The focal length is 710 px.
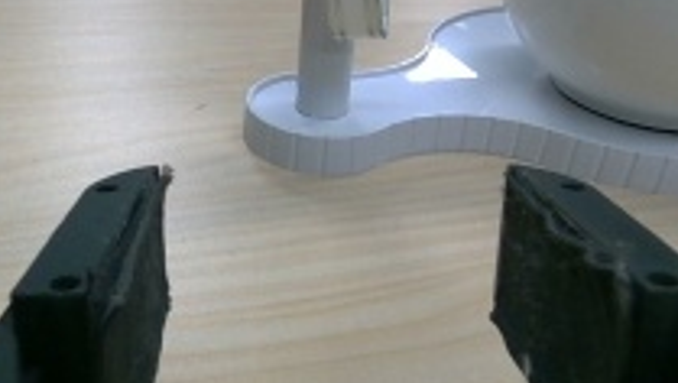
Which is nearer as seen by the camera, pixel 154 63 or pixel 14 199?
pixel 14 199

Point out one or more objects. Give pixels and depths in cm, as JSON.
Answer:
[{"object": "holder", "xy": [663, 24], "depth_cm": 22.9}]

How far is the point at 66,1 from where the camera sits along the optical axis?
375 mm

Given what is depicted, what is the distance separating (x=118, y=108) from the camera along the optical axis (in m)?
0.27

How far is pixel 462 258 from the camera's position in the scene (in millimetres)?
215

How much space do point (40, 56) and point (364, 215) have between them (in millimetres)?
180

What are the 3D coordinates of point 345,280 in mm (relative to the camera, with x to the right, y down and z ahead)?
(1, 25, 198)

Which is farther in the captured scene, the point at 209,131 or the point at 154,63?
the point at 154,63

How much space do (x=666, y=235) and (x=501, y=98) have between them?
7.9 cm

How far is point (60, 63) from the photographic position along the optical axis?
30.5 cm

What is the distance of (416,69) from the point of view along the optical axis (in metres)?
0.30

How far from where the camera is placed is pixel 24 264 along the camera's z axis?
0.19 meters

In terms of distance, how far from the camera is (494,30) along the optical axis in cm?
35.4

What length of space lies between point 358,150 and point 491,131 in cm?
5.4

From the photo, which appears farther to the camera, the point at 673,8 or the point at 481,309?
the point at 673,8

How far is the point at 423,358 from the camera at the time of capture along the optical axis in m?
0.18

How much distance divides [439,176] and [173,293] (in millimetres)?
109

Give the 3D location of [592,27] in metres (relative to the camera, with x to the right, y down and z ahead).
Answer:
(0.085, -0.055, 0.243)
